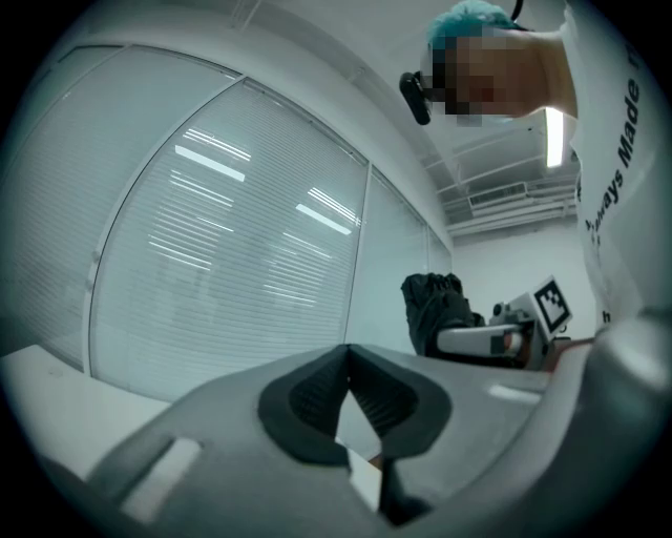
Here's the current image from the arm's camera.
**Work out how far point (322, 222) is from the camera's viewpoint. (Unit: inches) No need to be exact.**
It's 42 in away.

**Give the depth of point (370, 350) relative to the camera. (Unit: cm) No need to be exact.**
Around 10 cm.

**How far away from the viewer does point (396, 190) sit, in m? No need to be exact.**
Around 1.74 m.

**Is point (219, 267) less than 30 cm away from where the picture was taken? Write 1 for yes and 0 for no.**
0

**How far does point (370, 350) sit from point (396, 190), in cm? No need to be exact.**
204 cm

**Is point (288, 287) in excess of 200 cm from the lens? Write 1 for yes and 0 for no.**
0

